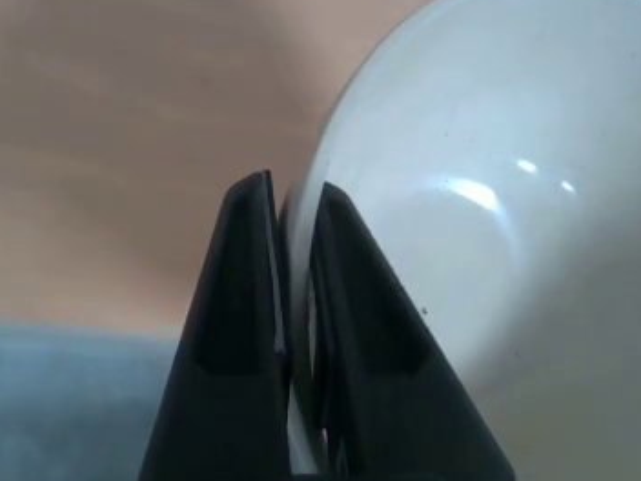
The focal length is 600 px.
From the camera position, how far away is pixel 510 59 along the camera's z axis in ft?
0.463

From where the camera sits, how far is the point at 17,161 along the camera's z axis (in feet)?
0.671

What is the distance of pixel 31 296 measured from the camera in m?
0.196

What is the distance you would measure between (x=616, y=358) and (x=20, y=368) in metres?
0.921

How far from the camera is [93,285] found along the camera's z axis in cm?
20.6

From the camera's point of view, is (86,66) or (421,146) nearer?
(421,146)

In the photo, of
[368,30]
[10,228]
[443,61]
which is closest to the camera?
[443,61]

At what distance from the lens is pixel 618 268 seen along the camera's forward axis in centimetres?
16.5

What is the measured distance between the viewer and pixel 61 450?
891mm

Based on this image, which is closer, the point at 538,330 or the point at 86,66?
the point at 538,330

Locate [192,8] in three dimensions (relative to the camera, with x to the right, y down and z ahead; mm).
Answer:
(-57, -102, 251)

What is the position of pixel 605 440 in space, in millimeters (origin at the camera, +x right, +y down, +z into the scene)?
(69, 49, 156)

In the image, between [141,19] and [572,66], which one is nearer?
[572,66]

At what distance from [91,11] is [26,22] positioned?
27 millimetres

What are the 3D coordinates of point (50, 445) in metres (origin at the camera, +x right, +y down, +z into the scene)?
(-0.424, 0.322, 0.885)

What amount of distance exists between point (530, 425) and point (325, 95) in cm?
16.3

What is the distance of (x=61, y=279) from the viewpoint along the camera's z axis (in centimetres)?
20.1

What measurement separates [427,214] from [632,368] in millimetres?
64

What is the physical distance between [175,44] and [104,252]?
0.096 metres

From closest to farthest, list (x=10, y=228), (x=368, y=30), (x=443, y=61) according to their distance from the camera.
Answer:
(x=443, y=61) < (x=10, y=228) < (x=368, y=30)

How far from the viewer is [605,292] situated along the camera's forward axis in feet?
0.544

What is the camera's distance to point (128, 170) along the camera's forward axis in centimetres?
22.1

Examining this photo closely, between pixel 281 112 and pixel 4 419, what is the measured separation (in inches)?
33.00
